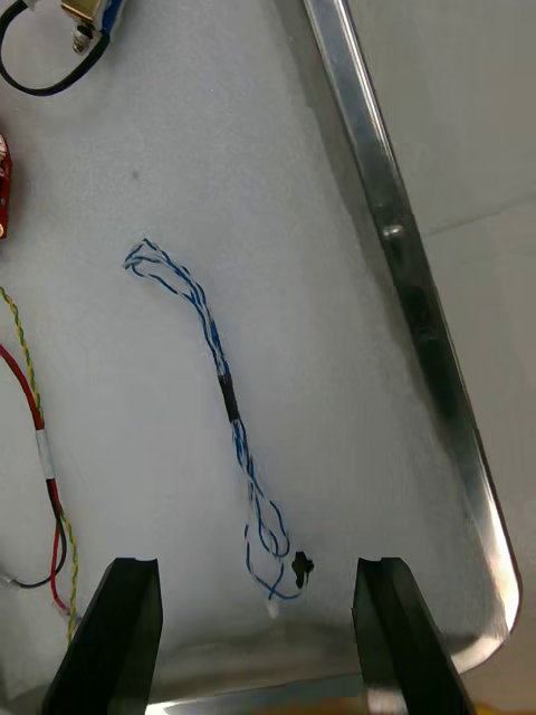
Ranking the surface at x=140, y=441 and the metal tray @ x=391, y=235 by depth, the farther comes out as the surface at x=140, y=441.
